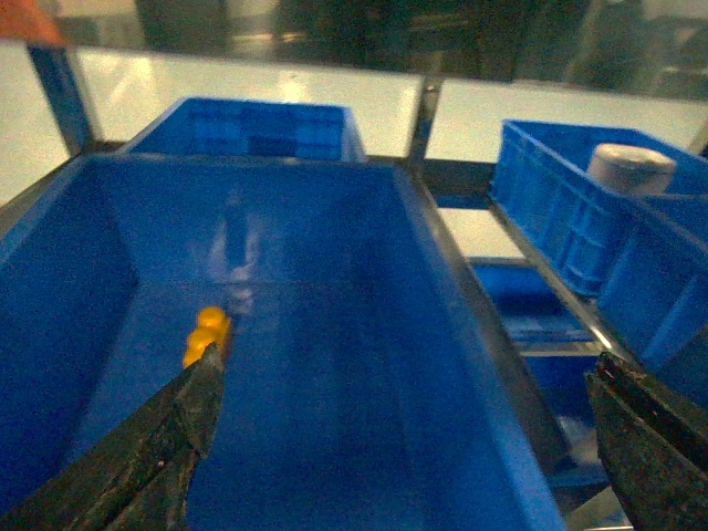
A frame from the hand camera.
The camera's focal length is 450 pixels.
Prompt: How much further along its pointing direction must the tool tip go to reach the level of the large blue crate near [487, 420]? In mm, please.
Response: about 105 millimeters

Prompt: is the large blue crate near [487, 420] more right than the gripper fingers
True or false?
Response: true

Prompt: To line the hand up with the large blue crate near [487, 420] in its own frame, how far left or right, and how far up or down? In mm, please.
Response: 64 millimeters right, then 134 millimeters down

